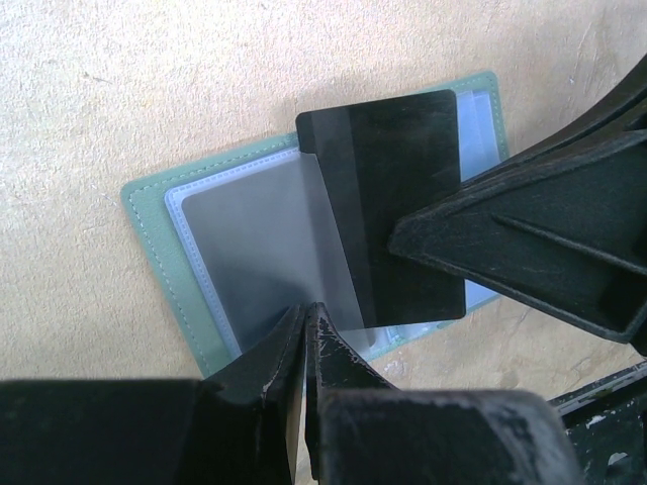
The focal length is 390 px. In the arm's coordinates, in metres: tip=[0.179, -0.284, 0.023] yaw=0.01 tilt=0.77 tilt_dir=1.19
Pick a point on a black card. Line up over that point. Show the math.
Black card: pixel (387, 152)
Going straight down, the gripper lands at: (297, 303)
Error right in the picture ≈ 0.027 m
Error up in the picture ≈ 0.059 m
Picture right, in the arm's axes = (cos(yaw), sin(yaw)) = (cos(0.01), sin(0.01)) = (1.000, 0.010)
Picture up, in the arm's axes = (-sin(yaw), cos(yaw)) = (-0.010, 1.000)
Move = error right × picture right + error up × picture up = 0.027 × (1.000, 0.010) + 0.059 × (-0.010, 1.000) = (0.026, 0.059) m
Target = tip + move = (0.179, -0.284) + (0.026, 0.059) = (0.205, -0.225) m
Length of the move = √(0.026² + 0.059²) = 0.064 m
Already lined up (within 0.02 m)? 0.064 ≥ 0.02, so no
